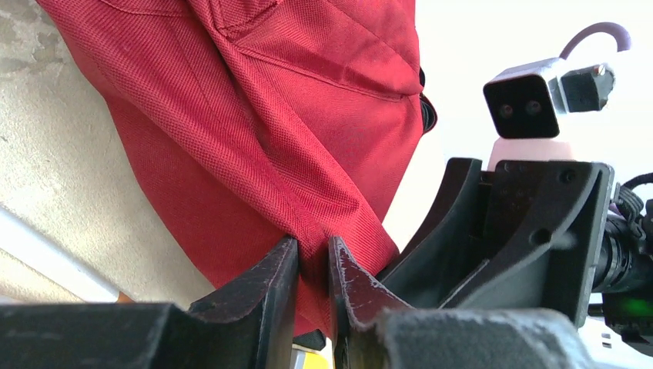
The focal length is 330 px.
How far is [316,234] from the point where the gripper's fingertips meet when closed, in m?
0.005

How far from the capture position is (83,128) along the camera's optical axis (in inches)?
6.97

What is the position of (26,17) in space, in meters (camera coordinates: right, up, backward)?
(-0.150, 0.083, -0.162)

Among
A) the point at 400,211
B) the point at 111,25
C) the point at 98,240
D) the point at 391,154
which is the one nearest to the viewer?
the point at 111,25

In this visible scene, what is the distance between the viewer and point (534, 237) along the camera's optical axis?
15.7 cm

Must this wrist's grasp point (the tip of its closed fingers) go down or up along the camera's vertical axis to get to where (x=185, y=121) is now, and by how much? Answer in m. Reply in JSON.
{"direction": "up", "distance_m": 0.050}

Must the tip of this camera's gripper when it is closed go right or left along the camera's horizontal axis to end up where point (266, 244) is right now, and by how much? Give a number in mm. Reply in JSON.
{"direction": "left", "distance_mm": 23}

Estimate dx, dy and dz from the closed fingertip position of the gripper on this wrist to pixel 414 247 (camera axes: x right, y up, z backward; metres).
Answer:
(0.055, -0.011, -0.039)

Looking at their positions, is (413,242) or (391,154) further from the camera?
(391,154)

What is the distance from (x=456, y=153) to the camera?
67.5 centimetres

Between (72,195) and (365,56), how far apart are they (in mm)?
203

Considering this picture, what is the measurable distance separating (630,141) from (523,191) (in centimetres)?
50.6

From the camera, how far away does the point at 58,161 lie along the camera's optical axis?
0.167 m

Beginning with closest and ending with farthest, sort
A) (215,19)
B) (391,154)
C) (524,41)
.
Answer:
(215,19)
(391,154)
(524,41)

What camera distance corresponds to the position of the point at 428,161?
1.909 feet

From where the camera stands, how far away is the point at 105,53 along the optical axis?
0.128 m

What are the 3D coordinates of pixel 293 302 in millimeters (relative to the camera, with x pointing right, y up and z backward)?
(-13, -41, -116)

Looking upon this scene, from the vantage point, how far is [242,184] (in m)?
0.135

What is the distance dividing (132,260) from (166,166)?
67 millimetres

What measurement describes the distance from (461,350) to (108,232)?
20.4cm

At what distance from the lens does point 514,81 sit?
0.650 feet

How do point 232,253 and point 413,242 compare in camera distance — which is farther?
point 413,242

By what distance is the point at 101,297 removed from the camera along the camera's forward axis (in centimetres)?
17.1

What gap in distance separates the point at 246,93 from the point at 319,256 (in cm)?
8.3

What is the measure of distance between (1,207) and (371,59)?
0.232 m

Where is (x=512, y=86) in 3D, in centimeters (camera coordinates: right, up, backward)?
(11.1, 6.0, -20.1)

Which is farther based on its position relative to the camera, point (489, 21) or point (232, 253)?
point (489, 21)
